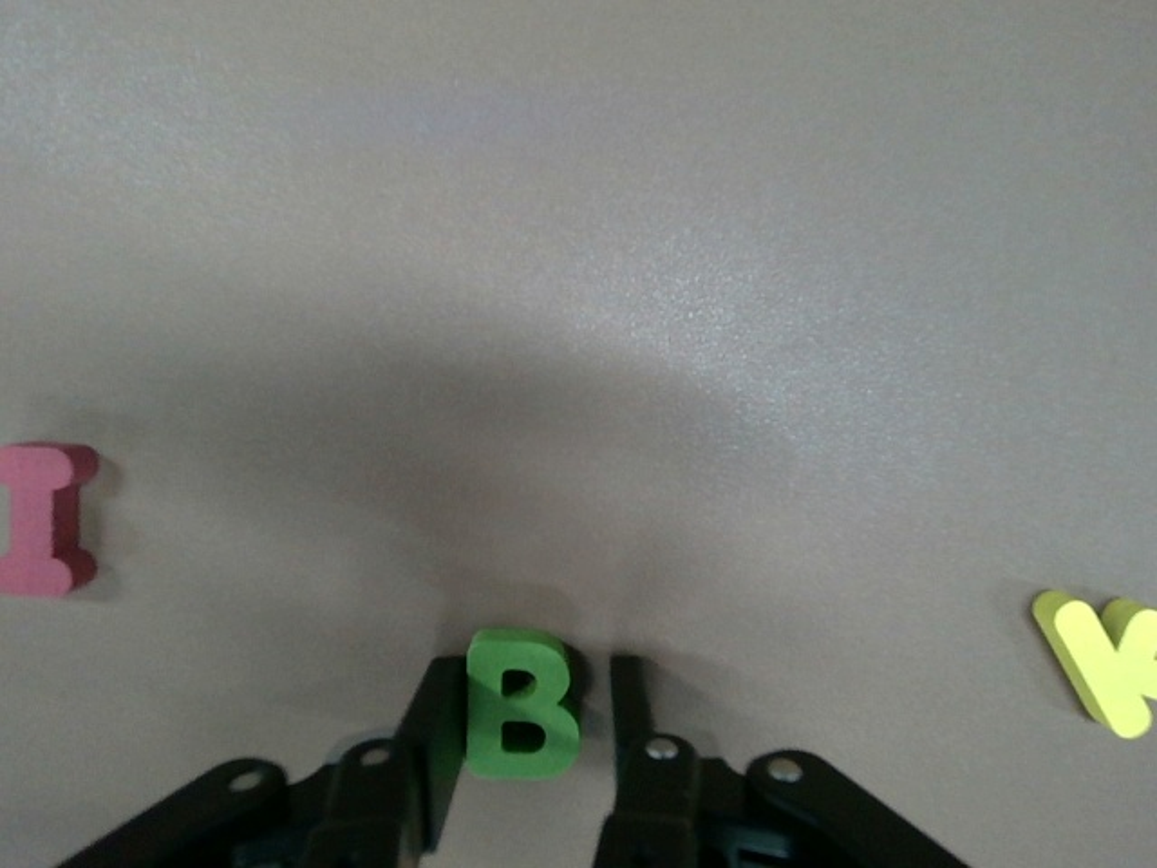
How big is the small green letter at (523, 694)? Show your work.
Actual span ≈ 3.2 cm
Edge pixels: (523, 630), (523, 778)
Span in pixels = 778 - 630 = 148 px
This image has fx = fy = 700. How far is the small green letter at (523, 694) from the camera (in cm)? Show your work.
Depth = focal length × actual span / span in pixels = 700 × 3.2 / 148 = 15.1 cm
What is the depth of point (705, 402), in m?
0.15
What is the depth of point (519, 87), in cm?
14.4
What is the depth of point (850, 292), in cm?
14.7
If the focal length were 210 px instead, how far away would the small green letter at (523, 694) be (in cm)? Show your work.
Depth = focal length × actual span / span in pixels = 210 × 3.2 / 148 = 4.5 cm
